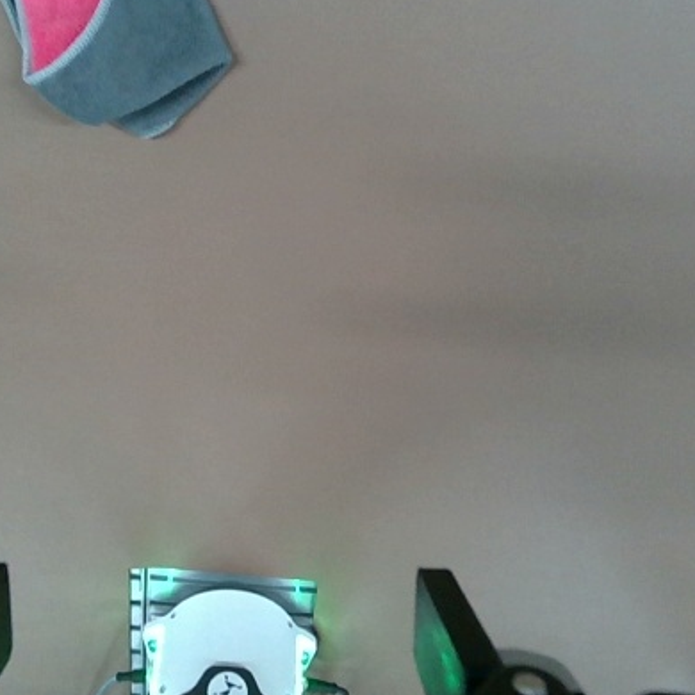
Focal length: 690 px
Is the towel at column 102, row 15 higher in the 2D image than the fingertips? Yes.
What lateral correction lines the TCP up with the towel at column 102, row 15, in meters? Just about 0.087 m left.
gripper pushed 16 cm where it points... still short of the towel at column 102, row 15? Yes.
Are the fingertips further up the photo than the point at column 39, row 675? Yes.
